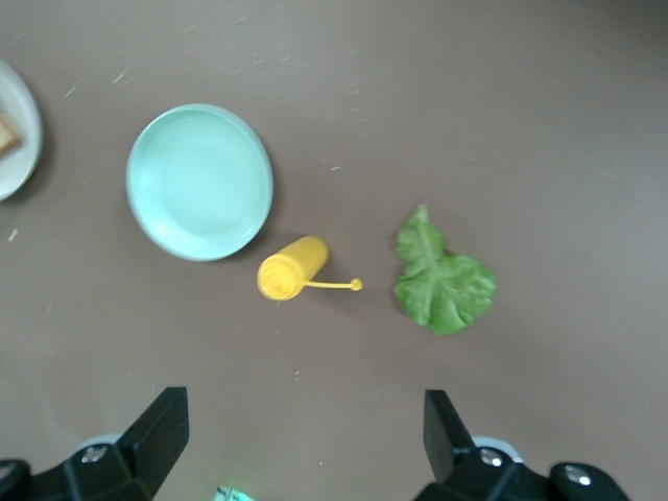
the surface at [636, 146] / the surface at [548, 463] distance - 42.8 centimeters
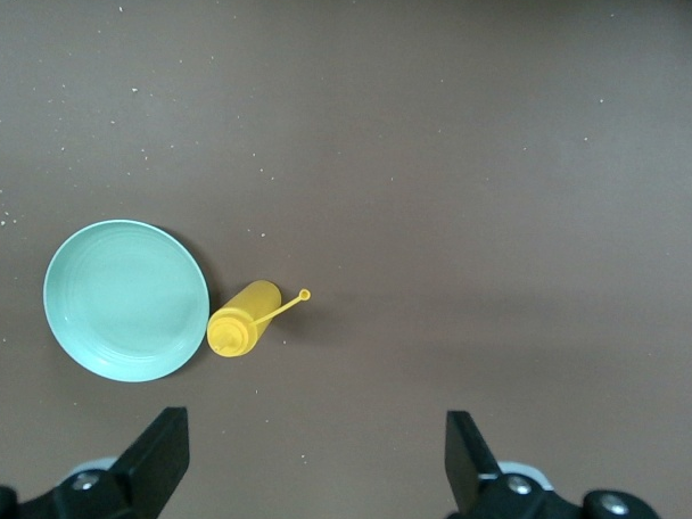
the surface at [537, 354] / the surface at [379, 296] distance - 21.5 centimeters
